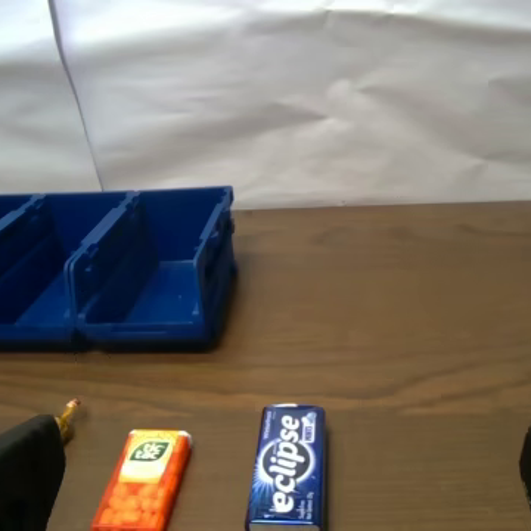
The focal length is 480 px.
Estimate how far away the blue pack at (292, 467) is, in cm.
25.7
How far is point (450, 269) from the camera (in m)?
0.471
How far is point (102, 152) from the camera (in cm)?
58.7
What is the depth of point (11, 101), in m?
0.561
